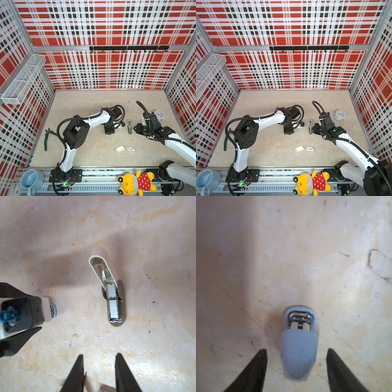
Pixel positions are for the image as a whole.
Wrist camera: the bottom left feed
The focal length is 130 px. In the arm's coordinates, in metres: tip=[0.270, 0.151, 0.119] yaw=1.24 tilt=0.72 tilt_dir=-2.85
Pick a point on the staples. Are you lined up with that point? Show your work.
Staples: pixel (113, 309)
Where the gripper would land, going straight down: (96, 363)
Gap right in the picture ≈ -0.019 m, after correcting for the viewing angle (in raw pixels, the point is right of the landing spot)
Gap up in the picture ≈ 0.035 m
Picture right, in the arm's axes = (cos(yaw), sin(yaw)) = (cos(1.24), sin(1.24)) = (0.325, 0.946)
Picture up, in the arm's axes = (-sin(yaw), cos(yaw)) = (-0.946, 0.325)
Move = gap right × picture right + gap up × picture up = -0.019 × (0.325, 0.946) + 0.035 × (-0.946, 0.325) = (-0.039, -0.007) m
Target = tip + move = (0.270, 0.151) + (-0.039, -0.007) = (0.231, 0.144) m
Distance to move = √((-0.039)² + (-0.007)²) = 0.040 m
Lined up (within 0.02 m)? 0.040 ≥ 0.02, so no
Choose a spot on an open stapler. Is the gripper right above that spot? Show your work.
Open stapler: pixel (112, 297)
Where the gripper would land, going straight down: (96, 363)
Gap right in the picture ≈ -0.018 m, after correcting for the viewing angle (in raw pixels, the point is right of the landing spot)
Gap up in the picture ≈ 0.051 m
Picture right, in the arm's axes = (cos(yaw), sin(yaw)) = (cos(1.24), sin(1.24)) = (0.325, 0.946)
Picture up, in the arm's axes = (-sin(yaw), cos(yaw)) = (-0.946, 0.325)
Move = gap right × picture right + gap up × picture up = -0.018 × (0.325, 0.946) + 0.051 × (-0.946, 0.325) = (-0.054, 0.000) m
Target = tip + move = (0.270, 0.151) + (-0.054, 0.000) = (0.216, 0.151) m
Distance to move = √((-0.054)² + 0.000²) = 0.054 m
Lined up (within 0.02 m)? 0.054 ≥ 0.02, so no
